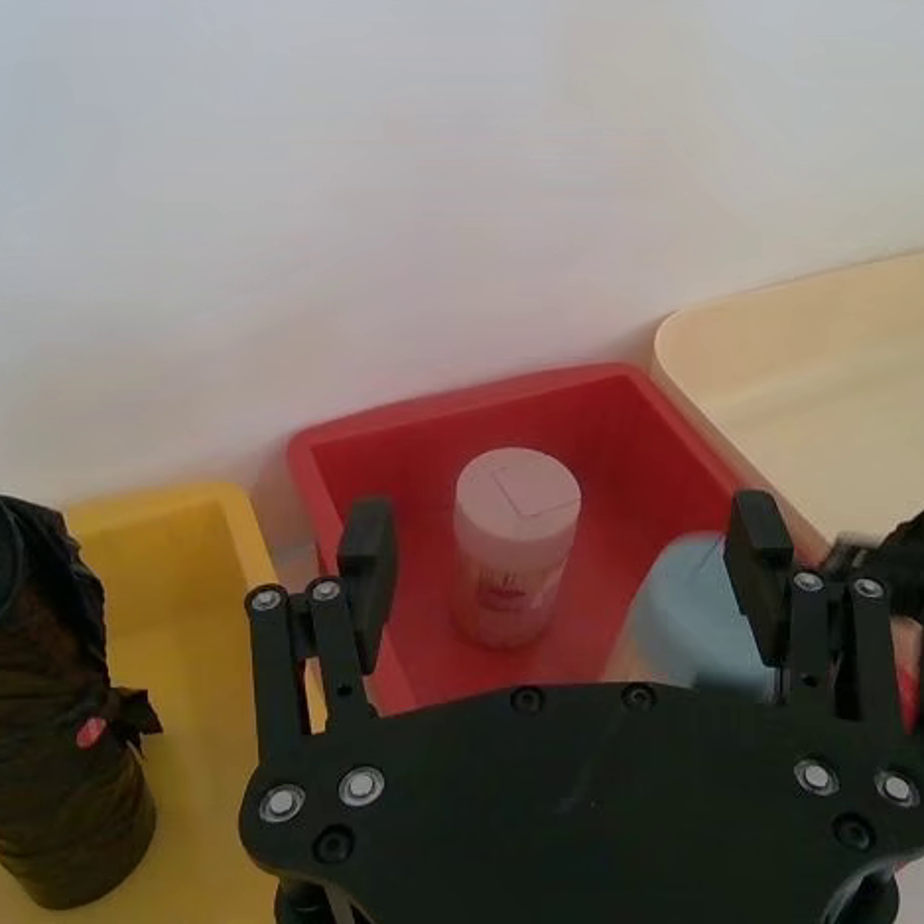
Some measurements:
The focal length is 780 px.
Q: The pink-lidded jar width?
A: 4.3cm.
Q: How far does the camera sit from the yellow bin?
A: 31.1cm.
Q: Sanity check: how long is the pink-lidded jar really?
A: 8.7cm.
